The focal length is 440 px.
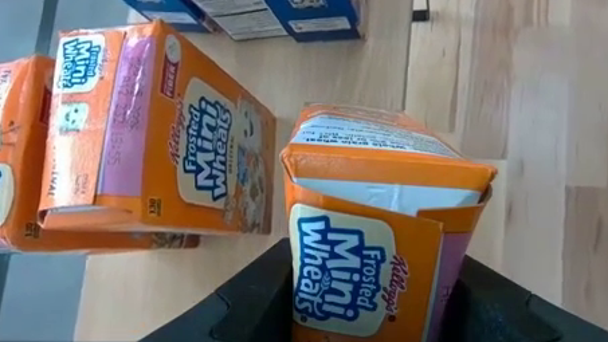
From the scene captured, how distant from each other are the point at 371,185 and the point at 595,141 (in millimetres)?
347

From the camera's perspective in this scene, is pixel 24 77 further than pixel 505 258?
No

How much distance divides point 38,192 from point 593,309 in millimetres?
367

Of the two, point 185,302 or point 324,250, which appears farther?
point 185,302

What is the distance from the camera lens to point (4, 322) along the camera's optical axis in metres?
1.592

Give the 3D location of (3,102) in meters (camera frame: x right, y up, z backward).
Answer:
(-0.109, 0.025, -0.163)

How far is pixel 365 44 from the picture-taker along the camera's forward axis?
0.831 feet

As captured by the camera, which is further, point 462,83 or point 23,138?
point 462,83

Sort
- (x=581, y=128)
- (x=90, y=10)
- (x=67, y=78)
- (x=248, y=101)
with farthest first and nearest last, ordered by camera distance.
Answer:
1. (x=90, y=10)
2. (x=581, y=128)
3. (x=248, y=101)
4. (x=67, y=78)

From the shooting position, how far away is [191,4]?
250 mm

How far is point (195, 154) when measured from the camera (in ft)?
0.561

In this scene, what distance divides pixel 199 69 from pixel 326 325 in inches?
5.07

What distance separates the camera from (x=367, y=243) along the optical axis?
72 millimetres

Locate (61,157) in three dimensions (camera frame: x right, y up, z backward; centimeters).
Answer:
(-8.0, 0.4, -14.6)

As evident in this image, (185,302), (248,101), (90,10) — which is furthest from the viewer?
(90,10)

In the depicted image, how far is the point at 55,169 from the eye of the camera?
146 millimetres

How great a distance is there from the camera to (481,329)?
0.070 metres

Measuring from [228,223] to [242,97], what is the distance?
0.204ft

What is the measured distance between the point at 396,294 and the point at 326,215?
19 mm

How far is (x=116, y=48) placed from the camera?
0.150 meters

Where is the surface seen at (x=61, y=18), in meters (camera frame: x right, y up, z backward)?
(-0.943, 0.595, -1.744)

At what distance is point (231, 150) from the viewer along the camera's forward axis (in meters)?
0.202
